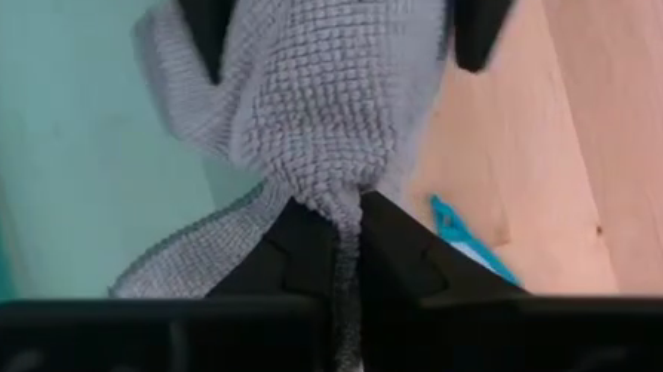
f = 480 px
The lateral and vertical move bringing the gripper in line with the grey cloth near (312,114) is 0.6 centimetres left and 2.6 centimetres up.
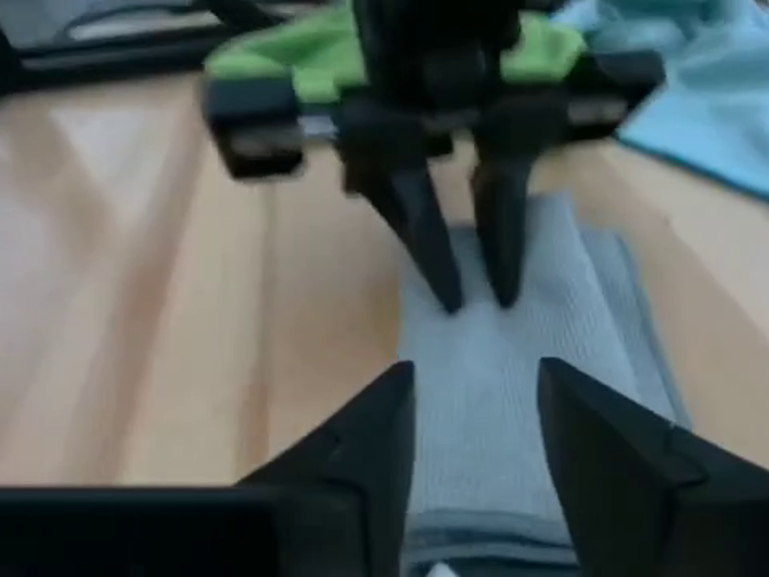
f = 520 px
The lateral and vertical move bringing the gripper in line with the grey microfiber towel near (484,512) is 0.5 centimetres right and 4.7 centimetres down.
